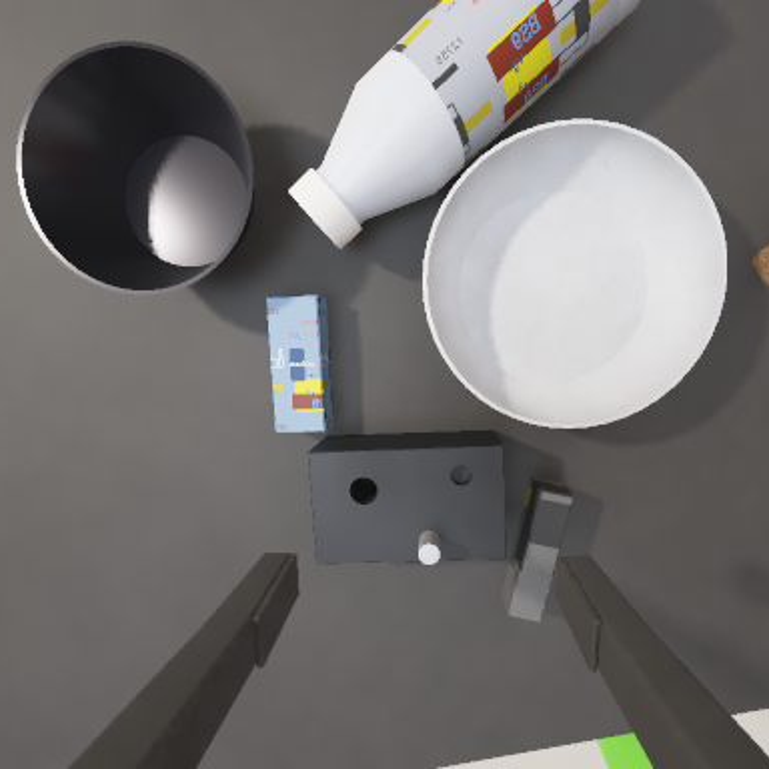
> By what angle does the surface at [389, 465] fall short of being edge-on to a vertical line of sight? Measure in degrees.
90
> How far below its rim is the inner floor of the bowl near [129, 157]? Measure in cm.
3.2
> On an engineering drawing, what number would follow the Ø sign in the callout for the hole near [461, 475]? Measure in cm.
0.9
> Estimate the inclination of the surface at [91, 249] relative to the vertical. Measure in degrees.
26
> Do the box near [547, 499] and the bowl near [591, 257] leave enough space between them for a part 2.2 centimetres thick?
Yes.
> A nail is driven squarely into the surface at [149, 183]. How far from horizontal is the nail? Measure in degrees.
90
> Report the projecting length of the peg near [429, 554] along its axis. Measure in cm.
1.2
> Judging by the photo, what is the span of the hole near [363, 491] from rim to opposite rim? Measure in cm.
1.3
